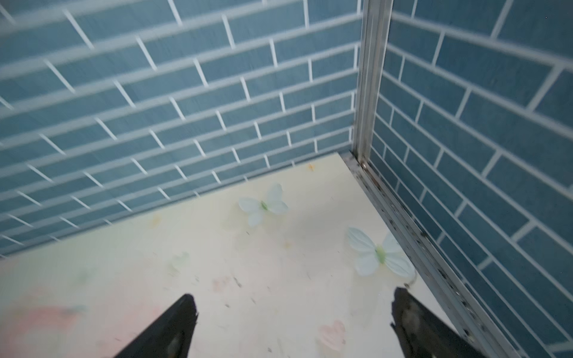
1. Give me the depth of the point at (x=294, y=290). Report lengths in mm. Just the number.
323
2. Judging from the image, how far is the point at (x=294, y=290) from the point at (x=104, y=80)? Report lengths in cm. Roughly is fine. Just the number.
42
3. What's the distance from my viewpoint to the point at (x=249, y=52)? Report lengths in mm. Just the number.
336
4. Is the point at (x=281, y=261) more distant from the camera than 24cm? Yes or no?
Yes.
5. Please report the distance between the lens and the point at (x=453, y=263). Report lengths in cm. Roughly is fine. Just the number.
34
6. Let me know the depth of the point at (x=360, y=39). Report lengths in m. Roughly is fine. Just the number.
0.37
